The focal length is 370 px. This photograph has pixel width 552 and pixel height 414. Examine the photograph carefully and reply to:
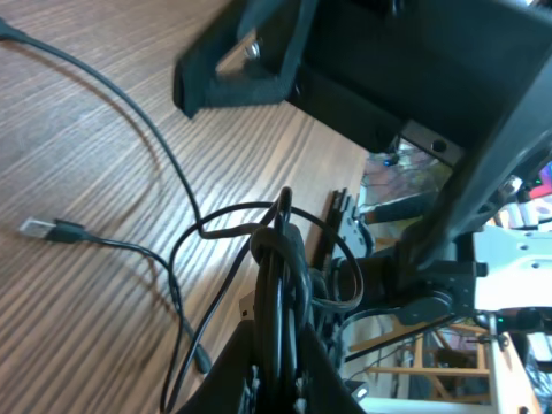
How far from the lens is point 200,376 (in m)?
0.27

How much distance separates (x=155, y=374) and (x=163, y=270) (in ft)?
0.22

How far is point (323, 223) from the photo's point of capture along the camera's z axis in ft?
1.40

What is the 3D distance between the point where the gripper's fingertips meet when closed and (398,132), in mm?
97

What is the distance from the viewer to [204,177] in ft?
1.04

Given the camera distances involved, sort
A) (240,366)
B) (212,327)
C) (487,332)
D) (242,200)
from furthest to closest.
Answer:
(487,332)
(242,200)
(212,327)
(240,366)

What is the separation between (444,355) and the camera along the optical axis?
2345 millimetres

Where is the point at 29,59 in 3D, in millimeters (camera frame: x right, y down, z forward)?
(-147, -88, 220)

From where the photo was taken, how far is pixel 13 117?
0.676 feet

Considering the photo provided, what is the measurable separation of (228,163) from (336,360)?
22.6 centimetres

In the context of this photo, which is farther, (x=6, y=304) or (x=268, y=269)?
(x=6, y=304)

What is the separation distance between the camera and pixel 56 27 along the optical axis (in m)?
0.24

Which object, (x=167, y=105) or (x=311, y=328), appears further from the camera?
(x=167, y=105)

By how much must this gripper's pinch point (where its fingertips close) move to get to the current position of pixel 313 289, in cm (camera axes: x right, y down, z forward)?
(3.8, 4.9, 27.9)

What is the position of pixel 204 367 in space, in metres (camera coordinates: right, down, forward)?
(-0.053, 0.118, 0.274)

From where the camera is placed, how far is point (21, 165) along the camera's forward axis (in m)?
0.20

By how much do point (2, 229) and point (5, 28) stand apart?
0.382 ft

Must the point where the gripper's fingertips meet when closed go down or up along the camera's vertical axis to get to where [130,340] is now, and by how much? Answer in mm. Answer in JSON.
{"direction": "down", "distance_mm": 50}

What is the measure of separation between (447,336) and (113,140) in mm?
2593

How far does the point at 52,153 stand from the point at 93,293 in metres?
0.09

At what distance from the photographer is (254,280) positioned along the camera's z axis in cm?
34.3

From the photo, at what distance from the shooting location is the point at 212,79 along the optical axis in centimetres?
10.7

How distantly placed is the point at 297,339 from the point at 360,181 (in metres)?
0.54

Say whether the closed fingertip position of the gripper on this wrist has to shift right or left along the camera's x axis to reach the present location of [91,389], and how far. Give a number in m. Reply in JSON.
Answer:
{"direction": "left", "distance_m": 0.104}

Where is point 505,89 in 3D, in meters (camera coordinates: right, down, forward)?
(0.075, -0.039, 0.121)

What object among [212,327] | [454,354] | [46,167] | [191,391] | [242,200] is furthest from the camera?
[454,354]
